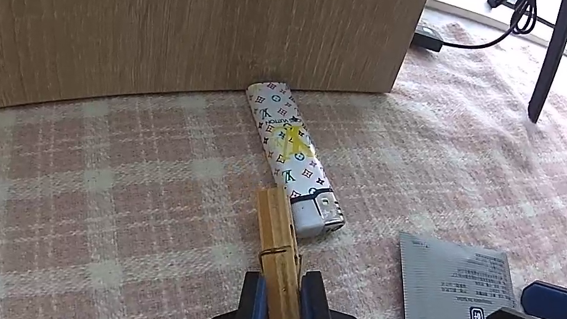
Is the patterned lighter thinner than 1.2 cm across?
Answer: Nope.
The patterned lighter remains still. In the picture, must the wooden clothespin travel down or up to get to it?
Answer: up
